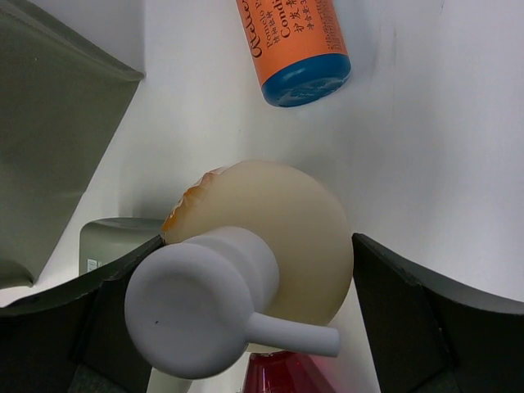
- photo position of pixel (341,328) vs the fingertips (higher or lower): Lower.
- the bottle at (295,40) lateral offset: Right: 19 millimeters.
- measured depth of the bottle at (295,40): 171 millimeters.
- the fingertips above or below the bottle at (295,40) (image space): Below.
